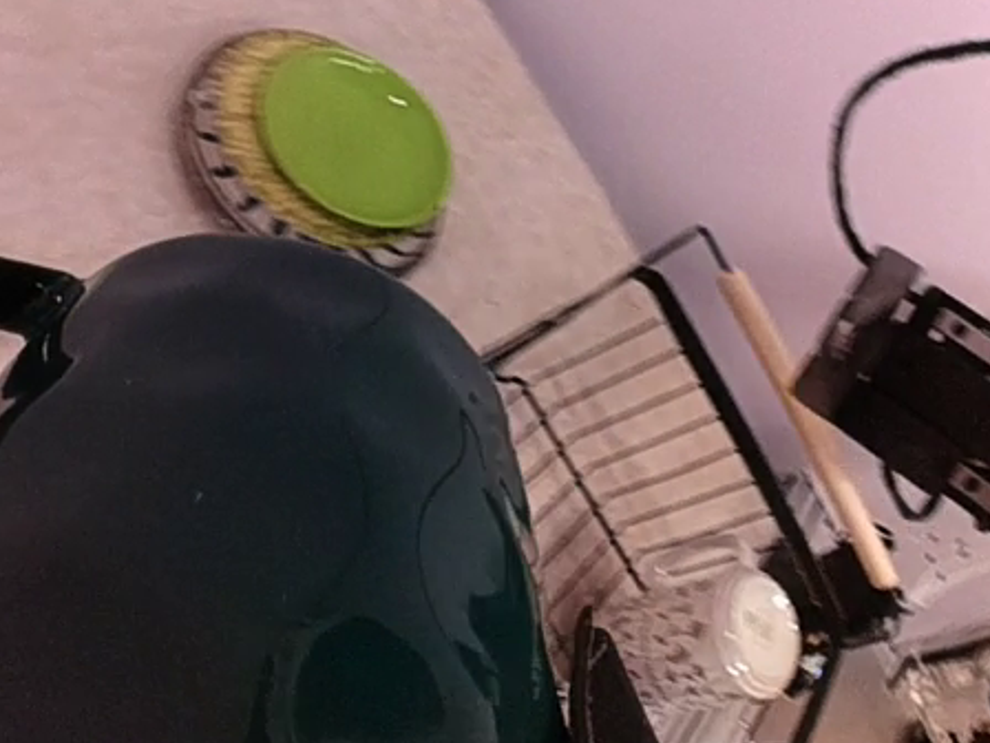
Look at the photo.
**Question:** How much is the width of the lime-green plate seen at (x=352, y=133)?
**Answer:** 14.8 cm

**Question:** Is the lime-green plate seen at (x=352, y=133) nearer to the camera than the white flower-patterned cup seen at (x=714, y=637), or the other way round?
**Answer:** the white flower-patterned cup

